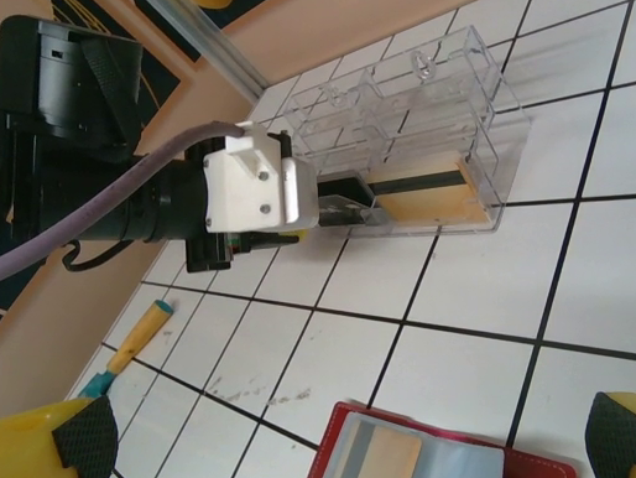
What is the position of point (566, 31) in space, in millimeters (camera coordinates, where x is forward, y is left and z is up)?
(409, -214, 178)

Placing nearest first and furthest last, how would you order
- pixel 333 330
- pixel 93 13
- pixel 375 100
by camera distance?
pixel 333 330 < pixel 375 100 < pixel 93 13

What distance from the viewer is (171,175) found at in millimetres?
314

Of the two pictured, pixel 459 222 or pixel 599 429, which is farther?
pixel 459 222

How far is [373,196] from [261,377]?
0.178 m

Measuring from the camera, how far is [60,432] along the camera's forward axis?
80 mm

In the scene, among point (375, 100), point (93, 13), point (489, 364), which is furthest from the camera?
point (93, 13)

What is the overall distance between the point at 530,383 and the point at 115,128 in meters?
0.274

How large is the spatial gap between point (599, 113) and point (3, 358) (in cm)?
75.9

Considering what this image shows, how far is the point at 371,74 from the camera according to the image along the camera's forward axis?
0.612 metres

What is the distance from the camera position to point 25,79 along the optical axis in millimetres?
266

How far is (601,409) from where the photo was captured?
0.086 m

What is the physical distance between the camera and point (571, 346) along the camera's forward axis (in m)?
0.255

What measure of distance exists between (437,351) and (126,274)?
59.9 centimetres

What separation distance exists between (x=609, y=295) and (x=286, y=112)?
0.558 m

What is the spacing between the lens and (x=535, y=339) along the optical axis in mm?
271

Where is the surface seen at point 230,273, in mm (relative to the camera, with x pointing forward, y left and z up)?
(561, 99, -39)

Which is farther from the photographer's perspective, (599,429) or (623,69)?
(623,69)

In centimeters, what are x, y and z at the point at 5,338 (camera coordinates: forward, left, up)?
(68.2, 42.8, -13.7)

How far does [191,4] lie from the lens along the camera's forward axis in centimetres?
83.8

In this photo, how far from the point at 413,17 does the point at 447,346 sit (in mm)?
489

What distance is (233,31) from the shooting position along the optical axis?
85.4 centimetres

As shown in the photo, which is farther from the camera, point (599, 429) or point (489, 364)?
point (489, 364)
